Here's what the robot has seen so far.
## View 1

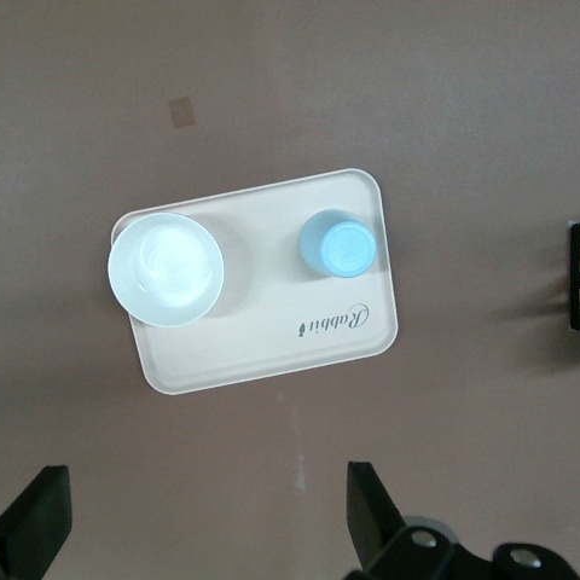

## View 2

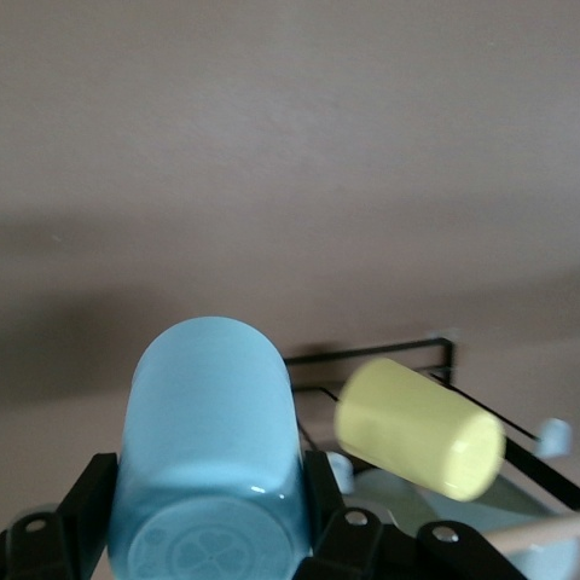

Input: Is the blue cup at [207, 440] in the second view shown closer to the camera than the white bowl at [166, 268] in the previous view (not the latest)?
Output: Yes.
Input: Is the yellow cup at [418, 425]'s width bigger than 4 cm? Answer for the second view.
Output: Yes.
